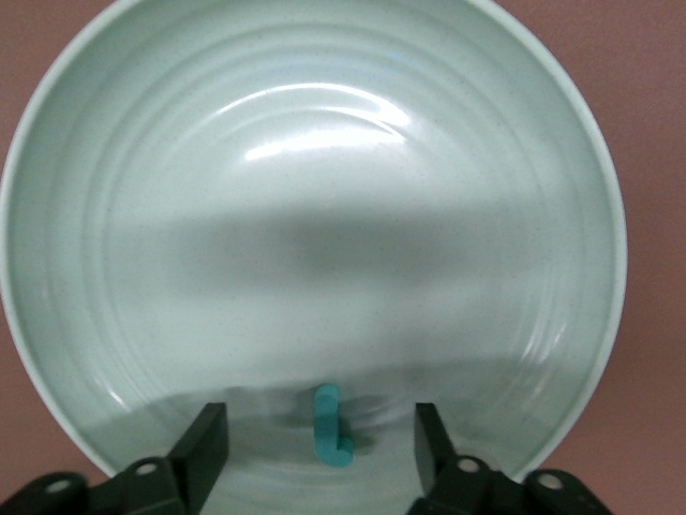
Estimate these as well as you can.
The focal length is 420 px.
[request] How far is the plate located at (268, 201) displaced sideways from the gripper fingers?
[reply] 0.017 meters left
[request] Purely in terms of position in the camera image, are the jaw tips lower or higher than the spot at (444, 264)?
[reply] lower
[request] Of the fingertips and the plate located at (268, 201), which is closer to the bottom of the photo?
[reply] the fingertips
